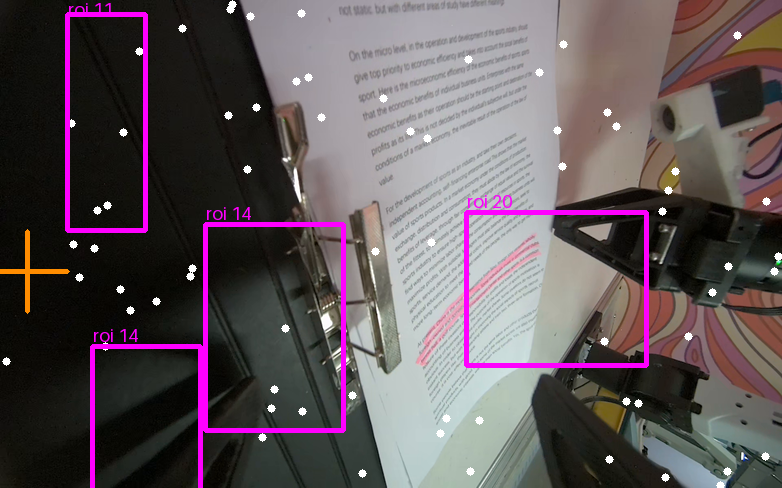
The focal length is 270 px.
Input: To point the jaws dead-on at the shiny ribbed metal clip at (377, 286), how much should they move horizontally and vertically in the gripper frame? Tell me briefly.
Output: Go 0.5 centimeters to the left and 2.7 centimeters up.
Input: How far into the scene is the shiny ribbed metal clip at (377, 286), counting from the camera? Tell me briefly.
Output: Roughly 10.2 centimeters from the viewpoint.
